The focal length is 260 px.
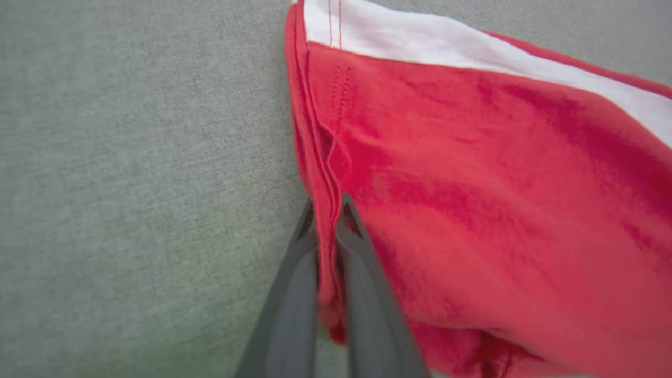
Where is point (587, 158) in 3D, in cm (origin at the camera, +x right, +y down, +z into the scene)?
(12.9, -1.5, 12.8)

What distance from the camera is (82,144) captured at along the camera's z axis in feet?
0.32

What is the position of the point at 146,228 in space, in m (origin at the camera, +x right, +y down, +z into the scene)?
(-0.069, 0.014, 0.093)

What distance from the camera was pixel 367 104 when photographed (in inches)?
4.58

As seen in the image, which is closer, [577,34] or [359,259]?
[359,259]

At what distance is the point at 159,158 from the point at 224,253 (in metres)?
0.05

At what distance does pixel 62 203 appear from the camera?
9.1cm

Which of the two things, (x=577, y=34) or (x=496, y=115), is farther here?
(x=577, y=34)

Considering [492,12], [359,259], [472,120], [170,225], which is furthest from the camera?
[492,12]

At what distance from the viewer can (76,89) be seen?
0.10 m

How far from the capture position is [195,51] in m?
0.12

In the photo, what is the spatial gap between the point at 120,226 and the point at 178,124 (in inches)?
1.77

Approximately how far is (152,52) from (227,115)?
5.0cm

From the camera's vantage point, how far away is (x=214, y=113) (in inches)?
4.39

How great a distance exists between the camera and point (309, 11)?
0.12 meters

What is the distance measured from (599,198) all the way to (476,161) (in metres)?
0.07

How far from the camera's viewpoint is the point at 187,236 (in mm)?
95
